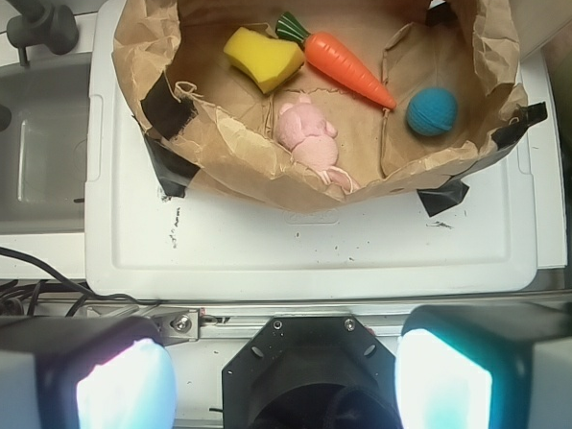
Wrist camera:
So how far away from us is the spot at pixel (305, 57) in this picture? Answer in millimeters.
284 millimeters
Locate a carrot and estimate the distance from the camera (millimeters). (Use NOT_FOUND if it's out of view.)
(345, 66), 274 millimeters
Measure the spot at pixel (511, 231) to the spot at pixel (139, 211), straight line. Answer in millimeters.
338 millimeters
